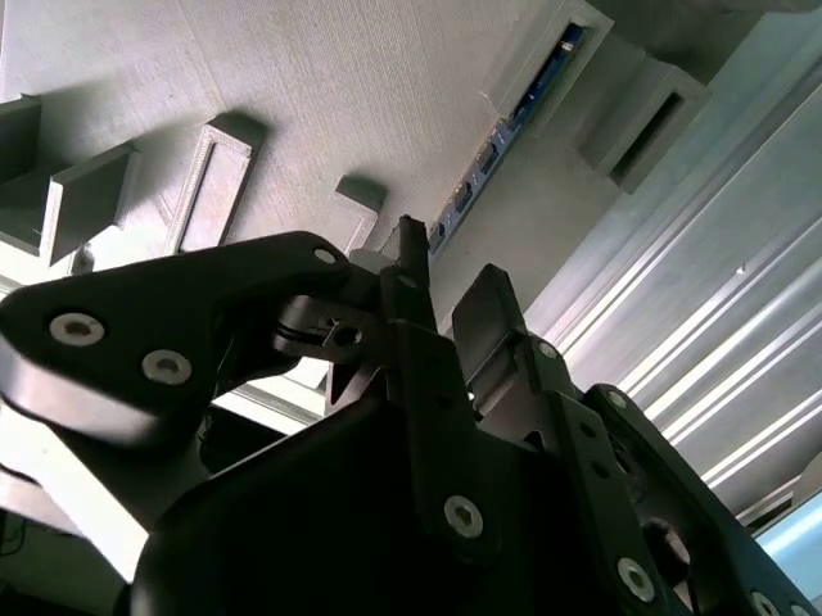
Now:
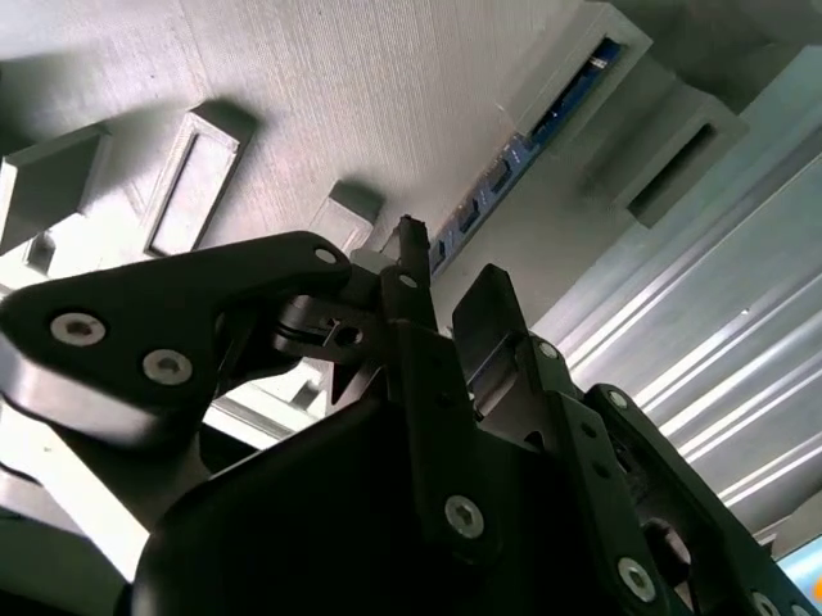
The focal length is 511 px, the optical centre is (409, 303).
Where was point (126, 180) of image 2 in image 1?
[154, 192]
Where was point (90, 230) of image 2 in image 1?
[125, 240]
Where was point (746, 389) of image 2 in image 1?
[750, 346]
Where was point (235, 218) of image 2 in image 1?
[253, 219]
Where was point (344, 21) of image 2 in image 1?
[337, 30]
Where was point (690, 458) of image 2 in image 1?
[702, 419]
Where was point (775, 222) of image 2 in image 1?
[758, 181]
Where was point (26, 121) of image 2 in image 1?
[65, 147]
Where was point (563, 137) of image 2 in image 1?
[541, 117]
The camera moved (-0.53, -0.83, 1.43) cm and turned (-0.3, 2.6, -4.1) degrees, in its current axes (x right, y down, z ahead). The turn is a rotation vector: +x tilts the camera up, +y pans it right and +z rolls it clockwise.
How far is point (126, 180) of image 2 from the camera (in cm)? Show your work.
Match in image 1: (154, 192)
Lens distortion: small
With the camera's turn undone = (154, 192) rotated by (0.3, -2.6, 4.1) degrees = (133, 167)
Shift in y = 167 - 180 = -13 px
Pixels from centre = 167 - 303 = -136 px
Depth = (focal length * move down - pixels from centre * move ahead) / shift = (511 * (-0.83) - (-136) * 1.43) / (-13) = (-424.13 - (-194.48)) / (-13) = -229.65 / (-13) = 17.7 cm
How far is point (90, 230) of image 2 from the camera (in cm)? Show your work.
Match in image 1: (125, 240)
Lens distortion: small
With the camera's turn undone = (125, 240) rotated by (0.3, -2.6, 4.1) degrees = (99, 214)
Shift in y = 214 - 230 = -16 px
Pixels from centre = 214 - 303 = -89 px
Depth = (focal length * move down - pixels from centre * move ahead) / shift = (511 * (-0.83) - (-89) * 1.43) / (-16) = (-424.13 - (-127.27)) / (-16) = -296.86 / (-16) = 18.6 cm
